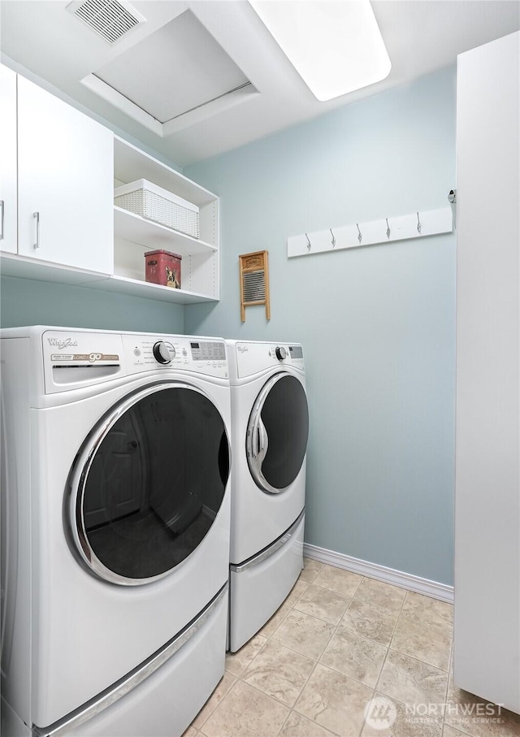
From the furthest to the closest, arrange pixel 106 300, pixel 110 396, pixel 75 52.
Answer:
pixel 106 300
pixel 75 52
pixel 110 396

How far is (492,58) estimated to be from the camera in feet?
3.81

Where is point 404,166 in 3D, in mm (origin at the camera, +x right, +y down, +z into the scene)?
(744, -1043, 1959)

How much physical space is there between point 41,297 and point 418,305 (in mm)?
1888

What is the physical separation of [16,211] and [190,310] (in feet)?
4.76

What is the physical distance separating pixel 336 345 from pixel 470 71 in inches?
50.4

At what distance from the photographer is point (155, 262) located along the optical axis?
2.26m

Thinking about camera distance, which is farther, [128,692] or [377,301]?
[377,301]

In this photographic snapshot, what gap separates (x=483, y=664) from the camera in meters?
1.21

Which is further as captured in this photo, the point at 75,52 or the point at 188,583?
the point at 75,52

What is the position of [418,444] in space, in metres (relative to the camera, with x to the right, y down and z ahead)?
(0.81, 0.39, 1.95)

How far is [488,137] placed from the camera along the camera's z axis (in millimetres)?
1167

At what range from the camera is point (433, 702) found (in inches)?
51.6

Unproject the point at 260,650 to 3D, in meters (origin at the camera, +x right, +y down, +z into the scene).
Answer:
(0.00, 1.15, 1.55)

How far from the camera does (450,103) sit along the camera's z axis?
1.84 meters

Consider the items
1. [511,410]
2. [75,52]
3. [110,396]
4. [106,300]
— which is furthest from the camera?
[106,300]

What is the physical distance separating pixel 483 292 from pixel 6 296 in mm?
1947

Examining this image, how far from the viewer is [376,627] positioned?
1.68m

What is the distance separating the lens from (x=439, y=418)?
1.90 m

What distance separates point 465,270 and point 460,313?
5.3 inches

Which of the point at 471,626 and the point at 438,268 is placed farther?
the point at 438,268

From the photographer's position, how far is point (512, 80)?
3.71 feet

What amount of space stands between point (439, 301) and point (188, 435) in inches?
55.5
